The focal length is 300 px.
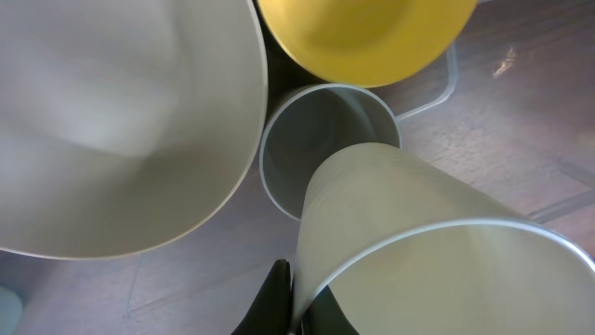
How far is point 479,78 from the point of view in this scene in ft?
0.826

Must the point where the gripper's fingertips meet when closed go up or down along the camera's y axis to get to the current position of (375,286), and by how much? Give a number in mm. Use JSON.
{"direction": "down", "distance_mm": 19}

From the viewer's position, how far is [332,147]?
23.9 centimetres

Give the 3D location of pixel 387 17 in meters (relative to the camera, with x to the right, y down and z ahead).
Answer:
(0.056, -0.096, 0.190)

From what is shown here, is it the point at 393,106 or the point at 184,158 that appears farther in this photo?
the point at 393,106

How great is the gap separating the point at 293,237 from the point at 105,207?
0.158 m

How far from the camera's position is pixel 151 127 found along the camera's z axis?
0.639 ft

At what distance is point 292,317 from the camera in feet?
0.236

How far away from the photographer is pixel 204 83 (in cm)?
18.3

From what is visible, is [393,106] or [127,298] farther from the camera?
[127,298]

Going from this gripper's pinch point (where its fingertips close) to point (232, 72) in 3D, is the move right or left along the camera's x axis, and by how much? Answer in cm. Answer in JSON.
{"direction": "left", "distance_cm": 3.5}

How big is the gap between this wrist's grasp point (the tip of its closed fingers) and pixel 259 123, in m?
0.082

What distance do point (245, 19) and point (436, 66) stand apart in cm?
16.9

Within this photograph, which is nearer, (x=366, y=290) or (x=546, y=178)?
(x=366, y=290)

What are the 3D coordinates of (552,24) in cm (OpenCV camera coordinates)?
(20.6, -11.7, 24.3)

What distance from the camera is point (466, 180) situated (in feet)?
0.964

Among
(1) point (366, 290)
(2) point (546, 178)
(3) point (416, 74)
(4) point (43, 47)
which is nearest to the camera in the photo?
(1) point (366, 290)

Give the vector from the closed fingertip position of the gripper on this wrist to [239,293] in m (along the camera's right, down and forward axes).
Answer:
(-0.060, 0.094, 0.211)

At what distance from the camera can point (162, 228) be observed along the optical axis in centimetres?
17.9

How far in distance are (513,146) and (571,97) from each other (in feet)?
0.210

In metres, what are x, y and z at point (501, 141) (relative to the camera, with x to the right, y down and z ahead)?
(0.191, -0.025, 0.282)

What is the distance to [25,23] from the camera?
0.534 feet

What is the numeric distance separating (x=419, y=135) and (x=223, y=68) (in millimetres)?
178

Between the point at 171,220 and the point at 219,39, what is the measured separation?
0.107 metres

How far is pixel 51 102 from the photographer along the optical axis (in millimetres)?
181

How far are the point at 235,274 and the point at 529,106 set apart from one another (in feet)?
1.038

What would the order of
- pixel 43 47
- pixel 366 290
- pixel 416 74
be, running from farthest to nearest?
pixel 416 74, pixel 43 47, pixel 366 290
